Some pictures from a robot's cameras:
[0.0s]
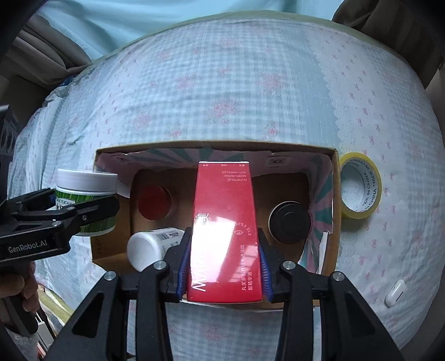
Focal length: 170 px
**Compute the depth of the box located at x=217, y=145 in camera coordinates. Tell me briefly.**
Its depth is about 16.9 cm.

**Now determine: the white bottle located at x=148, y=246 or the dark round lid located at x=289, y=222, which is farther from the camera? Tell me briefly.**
Farther: the dark round lid

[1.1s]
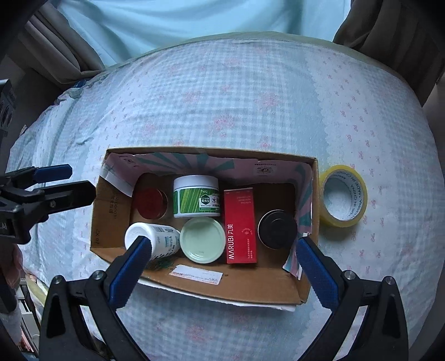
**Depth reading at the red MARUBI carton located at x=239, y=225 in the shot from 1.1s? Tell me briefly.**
It's 22.8 cm away.

